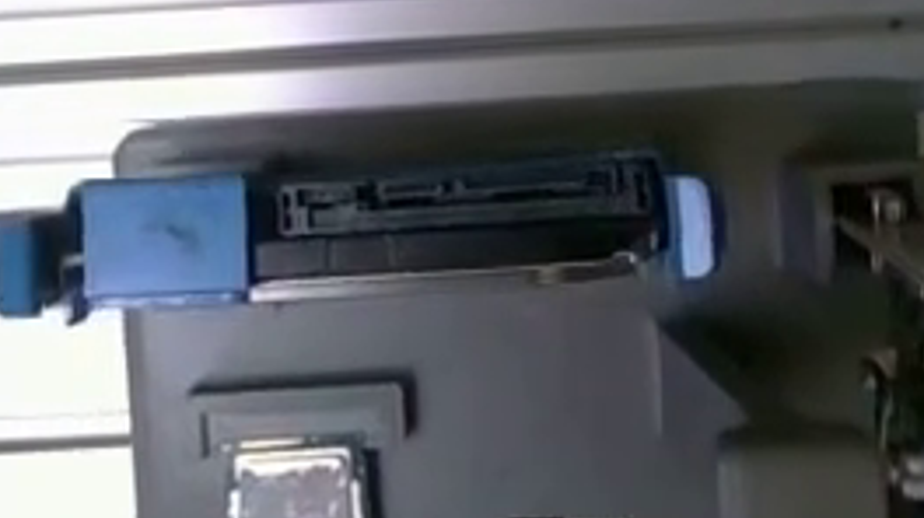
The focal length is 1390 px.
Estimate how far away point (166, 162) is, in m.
0.373
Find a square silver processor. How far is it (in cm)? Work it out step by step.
Position in the image: (292, 491)
Edge pixels: (228, 513), (365, 506)
Size in the image = sqrt((365 - 228)^2 + (513 - 506)^2) = 137 px
True size ≈ 3.5 cm
Depth = focal length * true size / size in the image = 1390 * 3.5 / 137 = 35.5 cm
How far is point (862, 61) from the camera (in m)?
0.378
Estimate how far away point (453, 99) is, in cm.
37.7
